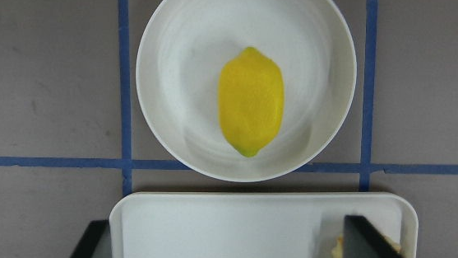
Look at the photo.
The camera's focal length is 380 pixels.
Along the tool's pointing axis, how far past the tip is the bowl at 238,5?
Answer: Around 21.5 centimetres forward.
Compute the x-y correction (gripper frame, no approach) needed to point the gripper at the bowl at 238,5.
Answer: The gripper should go 2.5 centimetres to the right and 11.6 centimetres up.
